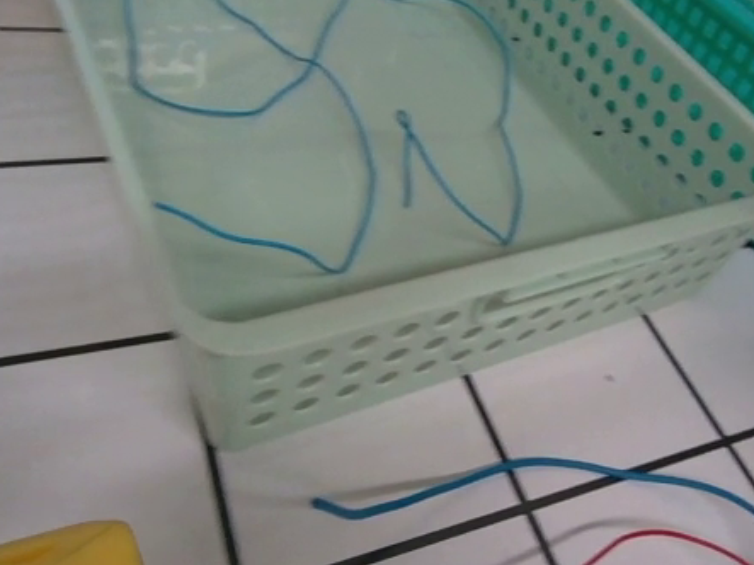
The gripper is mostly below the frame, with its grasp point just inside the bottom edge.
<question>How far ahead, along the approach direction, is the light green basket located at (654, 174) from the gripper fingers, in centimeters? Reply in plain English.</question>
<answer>Measured along the approach axis, the fingertips are short of the light green basket located at (654, 174) by 26.8 cm.</answer>
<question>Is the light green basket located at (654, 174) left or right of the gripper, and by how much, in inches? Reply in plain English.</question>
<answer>The off-center distance of the light green basket located at (654, 174) from the gripper centerline is 3.7 in right.</answer>
